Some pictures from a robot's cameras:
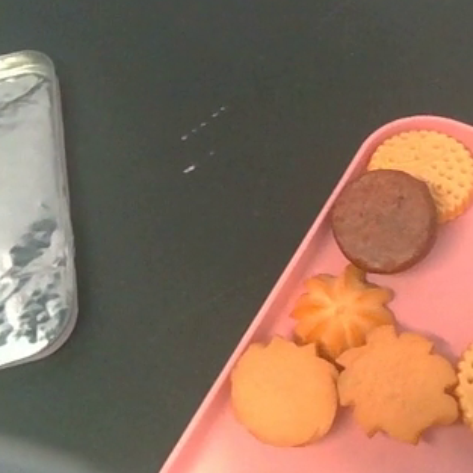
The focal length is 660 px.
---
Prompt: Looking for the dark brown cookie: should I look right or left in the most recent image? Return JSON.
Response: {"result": "right"}

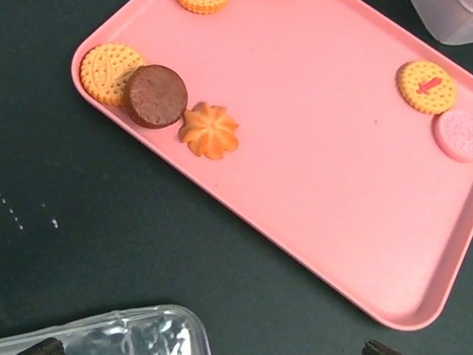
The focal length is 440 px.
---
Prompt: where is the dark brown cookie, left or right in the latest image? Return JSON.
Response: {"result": "left"}

